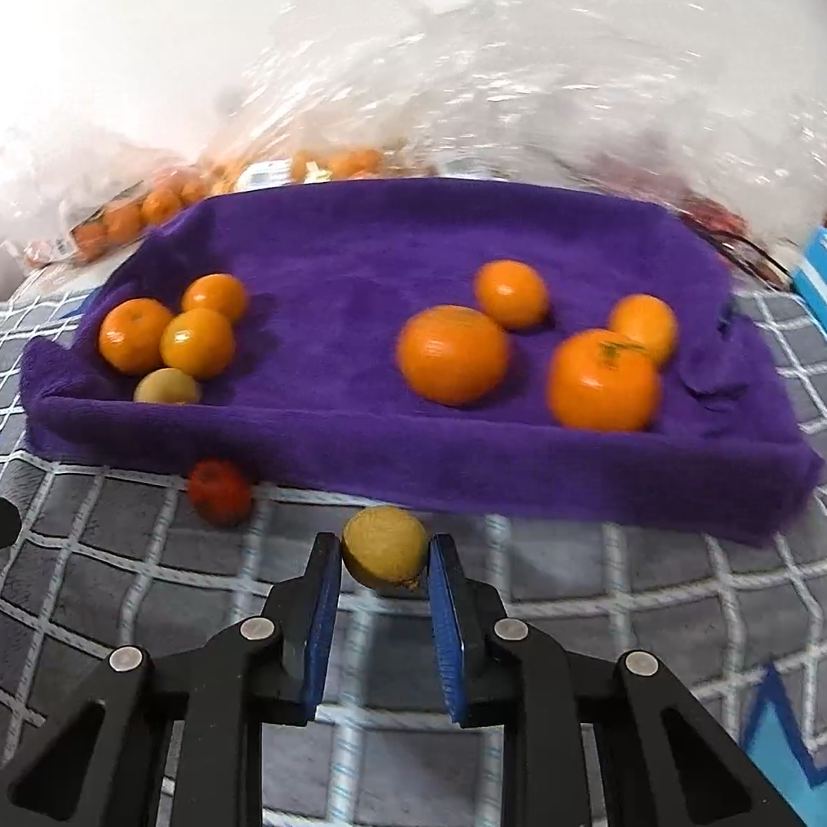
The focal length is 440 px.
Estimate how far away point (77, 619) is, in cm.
12.6
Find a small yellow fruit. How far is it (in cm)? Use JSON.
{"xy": [385, 541], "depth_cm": 11.3}
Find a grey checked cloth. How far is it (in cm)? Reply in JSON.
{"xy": [381, 785], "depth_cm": 9.4}
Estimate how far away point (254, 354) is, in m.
0.201
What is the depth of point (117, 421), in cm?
14.5
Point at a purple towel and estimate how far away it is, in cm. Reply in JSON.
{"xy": [714, 474], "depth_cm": 11.3}
